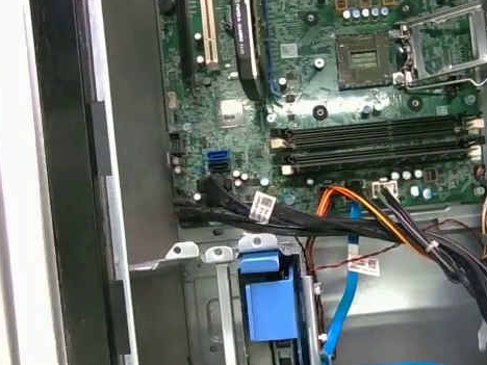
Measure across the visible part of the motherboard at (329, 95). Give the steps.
True size ≈ 24.6 cm
Edge pixels: (165, 95), (479, 95)
Size in the image = 479 - 165 = 314 px
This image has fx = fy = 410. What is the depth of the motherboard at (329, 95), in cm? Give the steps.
Depth = focal length * true size / size in the image = 410 * 24.6 / 314 = 32.1 cm
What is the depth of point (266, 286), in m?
0.185
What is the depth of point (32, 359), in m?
0.347
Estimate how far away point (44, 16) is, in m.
0.168
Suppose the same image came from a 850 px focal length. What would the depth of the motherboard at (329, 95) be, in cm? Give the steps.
Depth = focal length * true size / size in the image = 850 * 24.6 / 314 = 66.6 cm
